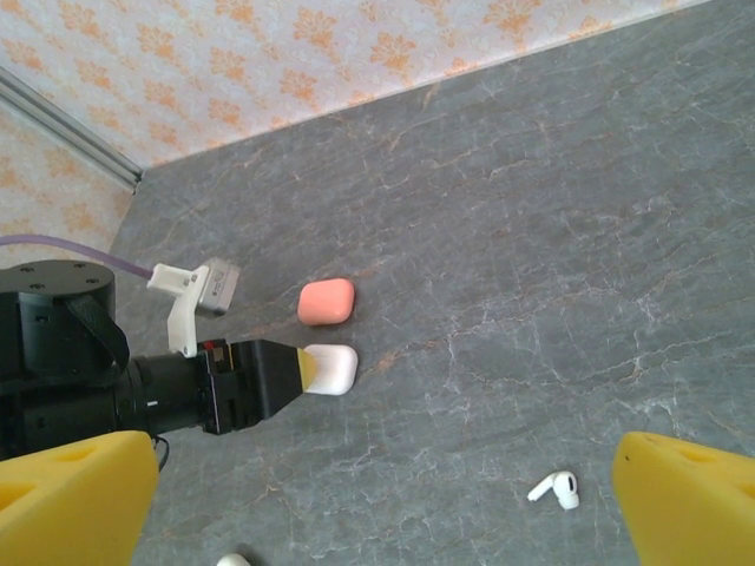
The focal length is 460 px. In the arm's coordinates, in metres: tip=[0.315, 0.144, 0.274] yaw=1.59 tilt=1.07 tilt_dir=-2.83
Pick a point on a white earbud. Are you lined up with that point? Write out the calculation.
White earbud: pixel (562, 482)
Going straight down, the gripper lands at: (579, 522)
Gap right in the image ≈ -0.005 m
Gap up in the image ≈ 0.022 m
Image right, in the arm's axes = (cos(yaw), sin(yaw)) = (cos(1.59), sin(1.59)) = (-0.019, 1.000)
Image up, in the arm's axes = (-sin(yaw), cos(yaw)) = (-1.000, -0.019)
Move = gap right * image right + gap up * image up = -0.005 * (-0.019, 1.000) + 0.022 * (-1.000, -0.019) = (-0.022, -0.005) m
Goal = tip + move = (0.315, 0.144) + (-0.022, -0.005) = (0.293, 0.139) m
Length of the move = sqrt((-0.022)^2 + (-0.005)^2) = 0.023 m
Lined up (within 0.02 m)? 0.023 >= 0.02, so no
